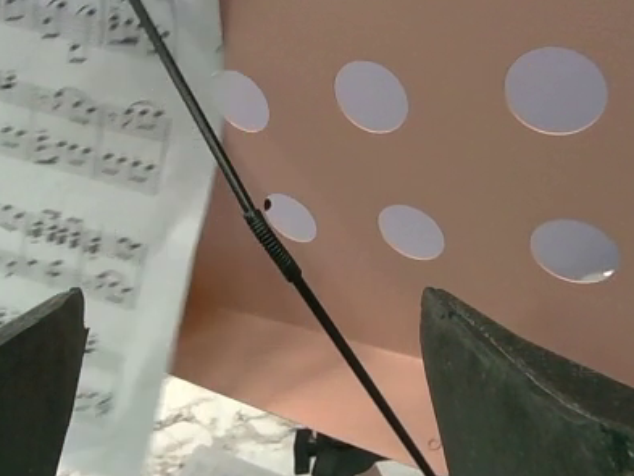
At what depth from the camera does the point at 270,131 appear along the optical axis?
180mm

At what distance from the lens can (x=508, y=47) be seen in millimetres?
130

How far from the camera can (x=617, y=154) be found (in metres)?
0.133

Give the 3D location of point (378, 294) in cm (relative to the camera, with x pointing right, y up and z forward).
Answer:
(1.9, -1.8, 20.2)

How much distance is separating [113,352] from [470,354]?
142 millimetres

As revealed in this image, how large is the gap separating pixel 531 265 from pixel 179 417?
29.07 inches

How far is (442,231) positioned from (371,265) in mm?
31

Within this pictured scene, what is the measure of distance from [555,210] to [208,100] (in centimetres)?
9.9

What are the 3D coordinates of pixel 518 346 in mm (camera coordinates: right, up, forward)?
(33, -18, 108)

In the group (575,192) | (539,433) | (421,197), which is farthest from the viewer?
(421,197)

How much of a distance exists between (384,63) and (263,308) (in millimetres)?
129

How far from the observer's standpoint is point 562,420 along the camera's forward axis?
7.8 centimetres

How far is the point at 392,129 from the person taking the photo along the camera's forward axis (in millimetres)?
158

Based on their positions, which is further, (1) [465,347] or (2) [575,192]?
(2) [575,192]

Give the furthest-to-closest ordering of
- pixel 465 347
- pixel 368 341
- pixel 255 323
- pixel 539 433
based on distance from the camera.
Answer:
1. pixel 255 323
2. pixel 368 341
3. pixel 465 347
4. pixel 539 433

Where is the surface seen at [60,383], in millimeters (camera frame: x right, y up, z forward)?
(-54, -31, 130)

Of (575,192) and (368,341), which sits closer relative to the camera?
(575,192)

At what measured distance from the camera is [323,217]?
0.631 ft

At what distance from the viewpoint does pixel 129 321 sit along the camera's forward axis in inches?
8.33

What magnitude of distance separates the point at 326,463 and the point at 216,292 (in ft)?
0.621

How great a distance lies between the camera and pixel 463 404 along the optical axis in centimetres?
11.8

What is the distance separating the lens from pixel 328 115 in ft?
0.542

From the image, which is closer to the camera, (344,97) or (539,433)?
(539,433)
